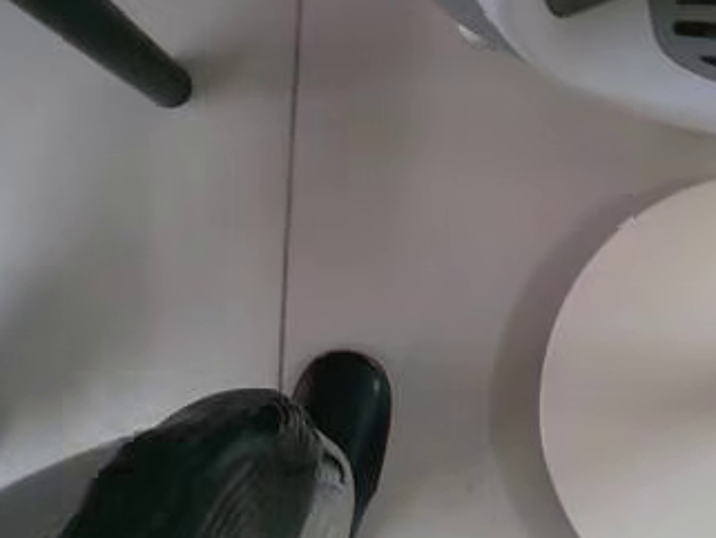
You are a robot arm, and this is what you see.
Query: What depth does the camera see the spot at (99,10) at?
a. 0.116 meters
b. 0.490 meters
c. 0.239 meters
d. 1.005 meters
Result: b. 0.490 meters
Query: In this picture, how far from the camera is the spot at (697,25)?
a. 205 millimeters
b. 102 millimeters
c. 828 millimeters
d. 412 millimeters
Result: d. 412 millimeters
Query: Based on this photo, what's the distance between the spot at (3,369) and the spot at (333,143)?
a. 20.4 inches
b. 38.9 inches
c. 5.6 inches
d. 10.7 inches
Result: d. 10.7 inches
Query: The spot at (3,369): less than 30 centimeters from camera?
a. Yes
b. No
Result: b. No
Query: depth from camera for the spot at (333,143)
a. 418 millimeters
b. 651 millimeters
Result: b. 651 millimeters
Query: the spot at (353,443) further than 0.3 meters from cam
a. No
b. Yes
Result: b. Yes
